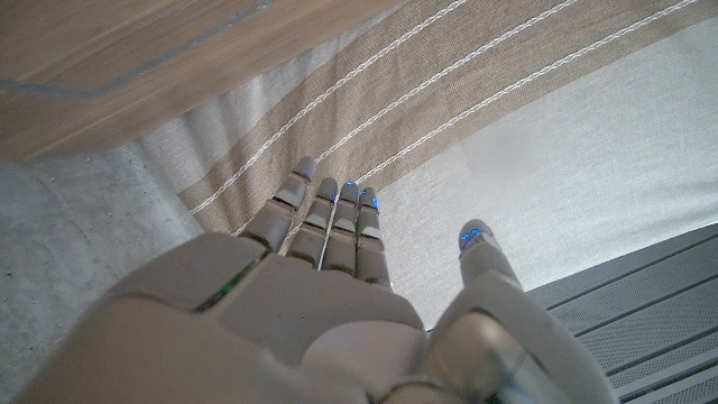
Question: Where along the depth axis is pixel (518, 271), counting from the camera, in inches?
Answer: about 29.7 in

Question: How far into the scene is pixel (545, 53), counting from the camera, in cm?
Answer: about 58.9 cm

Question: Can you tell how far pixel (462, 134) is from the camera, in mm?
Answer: about 639 mm

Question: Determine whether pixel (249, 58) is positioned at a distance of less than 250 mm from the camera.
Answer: no

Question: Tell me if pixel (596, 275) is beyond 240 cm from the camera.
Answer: no

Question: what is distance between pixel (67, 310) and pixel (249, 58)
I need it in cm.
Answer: about 50.6 cm

